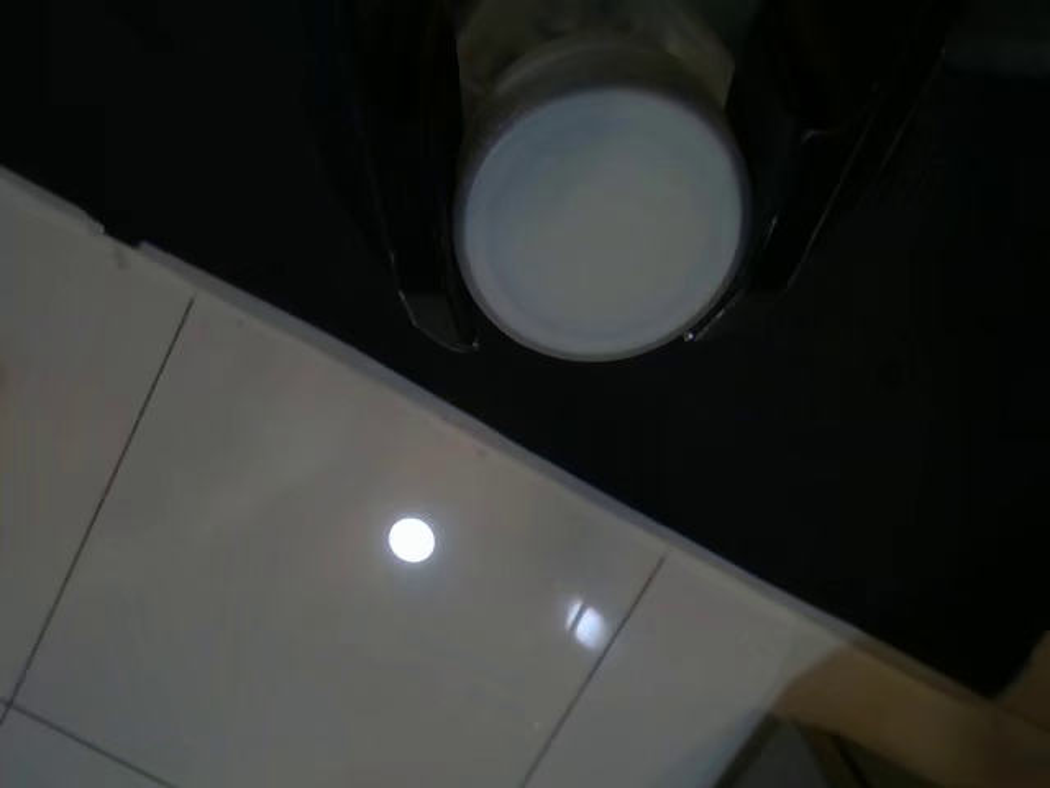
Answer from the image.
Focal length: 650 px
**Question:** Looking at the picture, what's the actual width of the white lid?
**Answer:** Something like 3.3 centimeters.

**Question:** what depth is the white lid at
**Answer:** Approximately 7.6 centimeters.

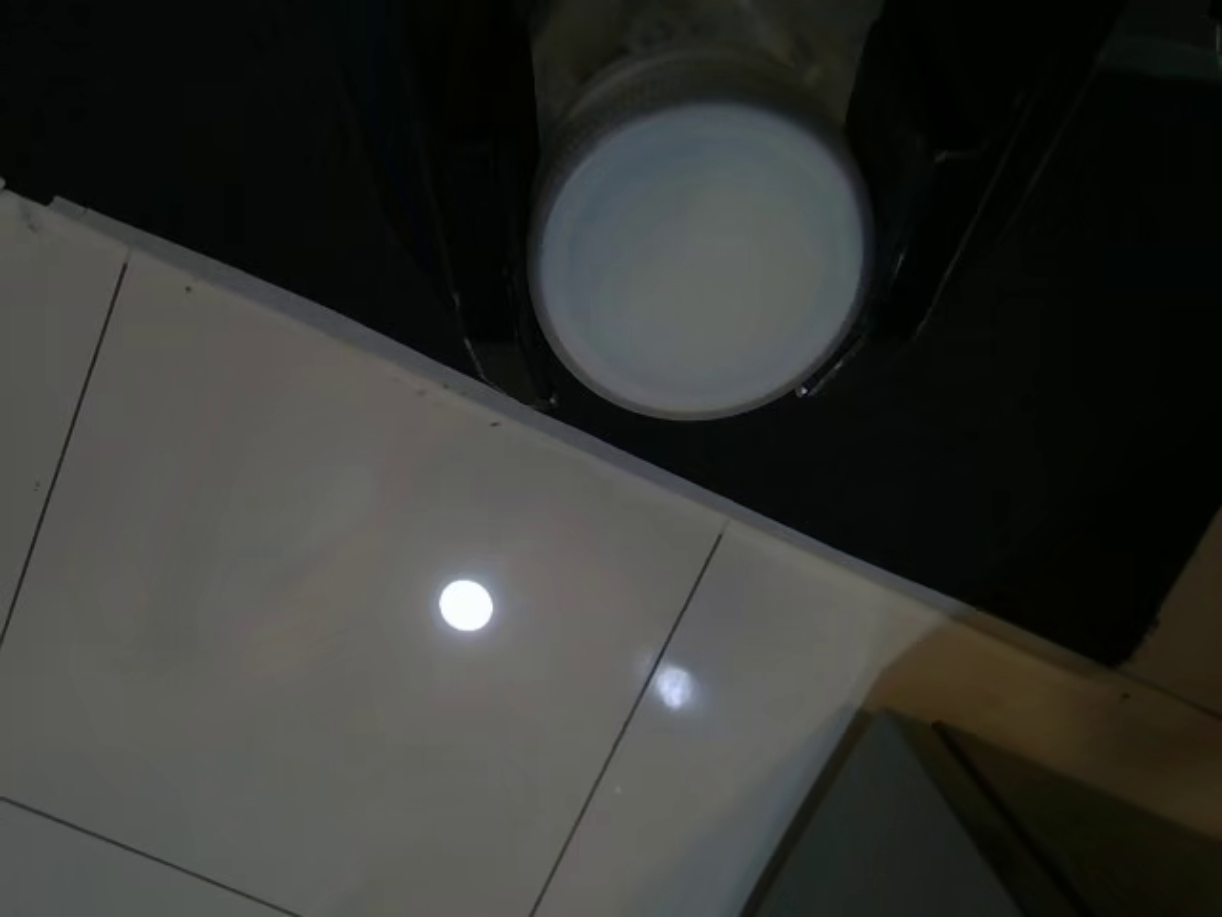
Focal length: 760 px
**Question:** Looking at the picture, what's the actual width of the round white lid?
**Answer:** Something like 3.1 centimeters.

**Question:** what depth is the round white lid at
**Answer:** Approximately 7.2 centimeters.

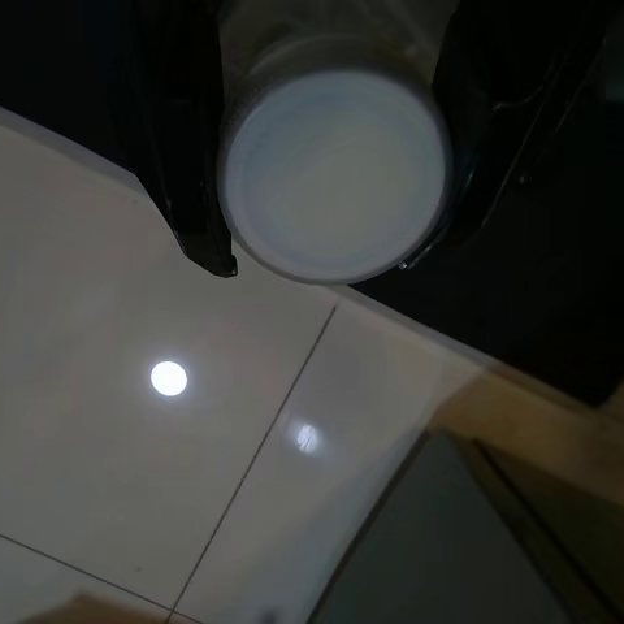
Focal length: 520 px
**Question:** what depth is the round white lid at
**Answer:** Approximately 7.2 centimeters.

